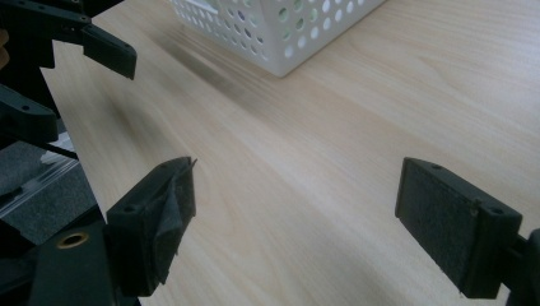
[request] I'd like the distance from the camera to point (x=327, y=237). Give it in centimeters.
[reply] 15.3 cm
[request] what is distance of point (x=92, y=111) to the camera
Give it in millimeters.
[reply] 277 mm
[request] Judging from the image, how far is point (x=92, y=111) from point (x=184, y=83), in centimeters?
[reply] 9.9 cm
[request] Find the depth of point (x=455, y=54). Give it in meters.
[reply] 0.212 m
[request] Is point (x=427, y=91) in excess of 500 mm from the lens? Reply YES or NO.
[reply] NO
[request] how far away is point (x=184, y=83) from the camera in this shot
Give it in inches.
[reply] 10.6 in
